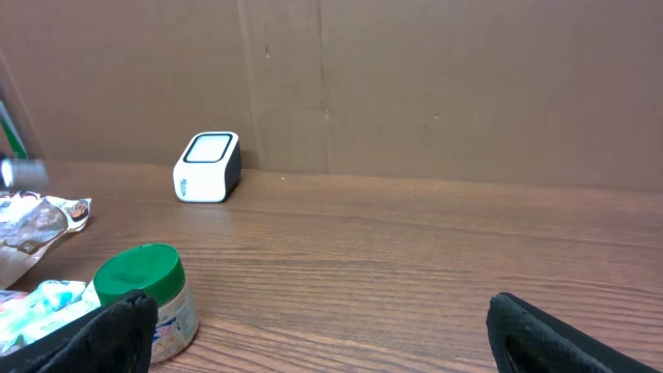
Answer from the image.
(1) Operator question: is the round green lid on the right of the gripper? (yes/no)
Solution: No.
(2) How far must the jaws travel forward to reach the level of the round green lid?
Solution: 15.0 cm.
